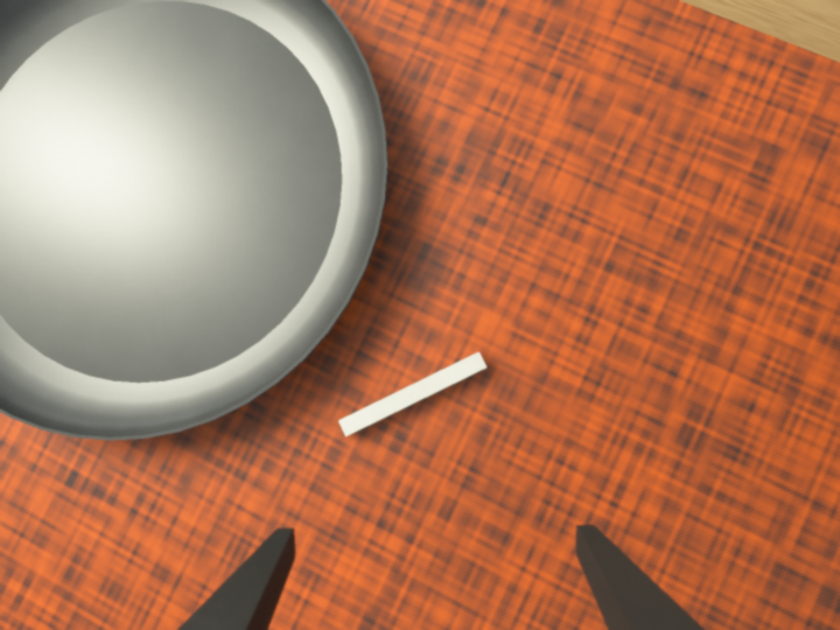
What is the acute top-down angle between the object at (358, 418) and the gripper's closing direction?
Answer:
around 25 deg
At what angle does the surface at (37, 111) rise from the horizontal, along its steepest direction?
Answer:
around 0 deg
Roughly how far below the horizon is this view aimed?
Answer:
around 83 deg
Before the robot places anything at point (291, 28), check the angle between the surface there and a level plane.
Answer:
around 20 deg
